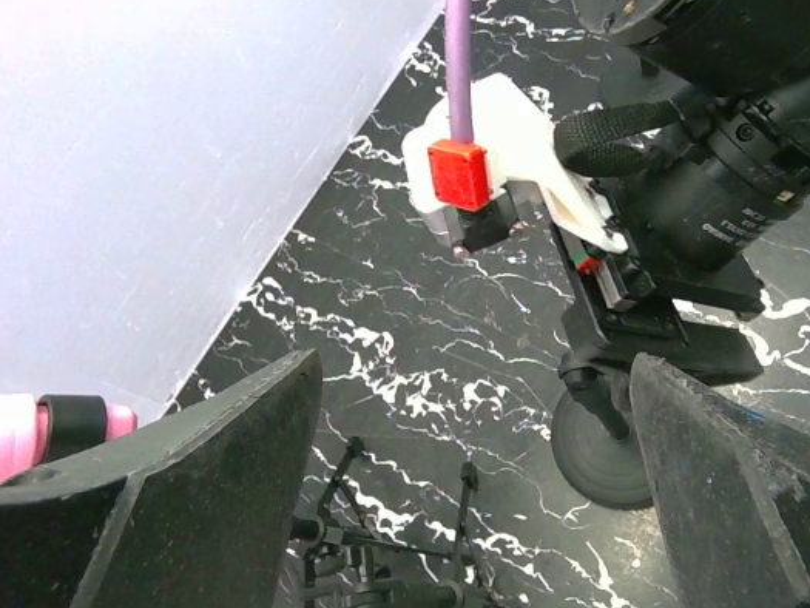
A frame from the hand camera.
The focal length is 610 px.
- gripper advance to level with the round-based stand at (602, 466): 0.115 m
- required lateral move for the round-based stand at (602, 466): Right
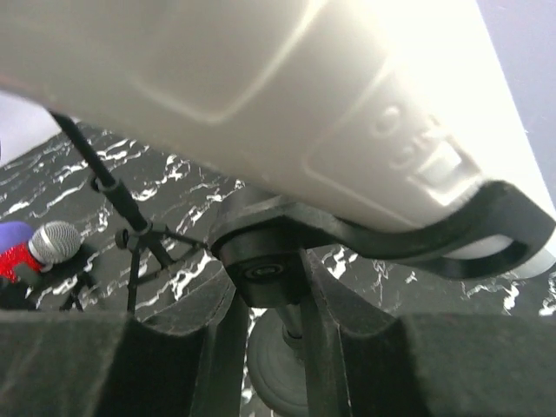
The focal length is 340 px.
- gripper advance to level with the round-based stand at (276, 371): 0.016 m
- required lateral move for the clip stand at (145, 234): Left
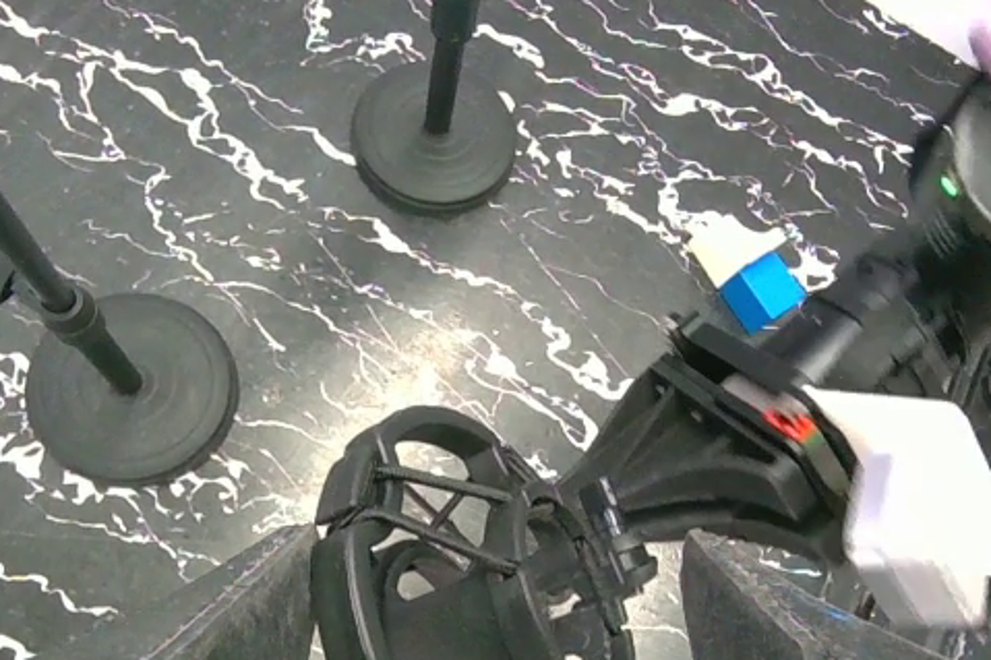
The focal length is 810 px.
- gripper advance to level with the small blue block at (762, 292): 0.338 m
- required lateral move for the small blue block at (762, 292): Right
